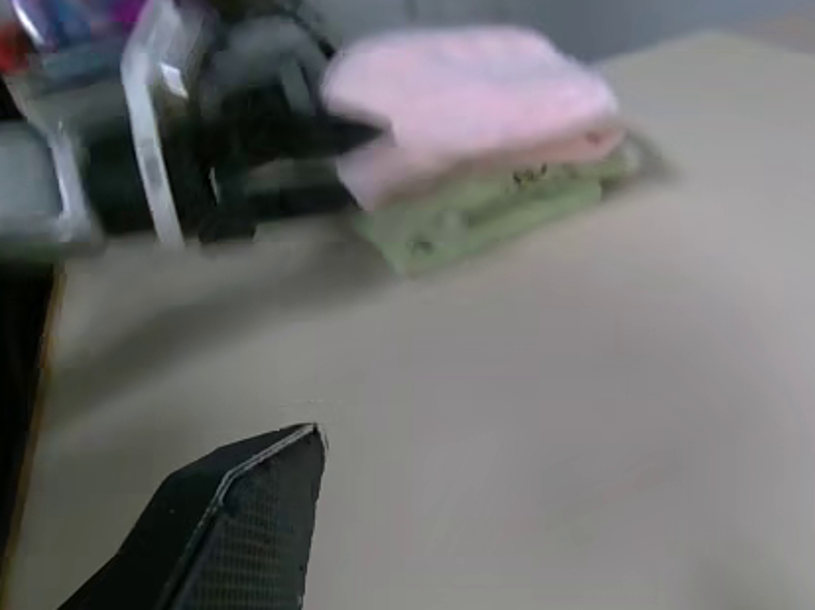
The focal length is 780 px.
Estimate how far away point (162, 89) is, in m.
0.359
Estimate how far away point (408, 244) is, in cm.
42.5
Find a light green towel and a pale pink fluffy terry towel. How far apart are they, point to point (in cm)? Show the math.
Light green towel: pixel (424, 233), depth: about 42.3 cm
Pale pink fluffy terry towel: pixel (467, 99), depth: about 43.2 cm
Difference in the image plane: about 8.0 cm
Depth difference = 43.2 - 42.3 = 0.9 cm
Total distance = sqrt(difference in the image plane^2 + depth difference^2) = sqrt(8.0^2 + 0.9^2) = 8.1 cm
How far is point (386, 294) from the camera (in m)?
0.433
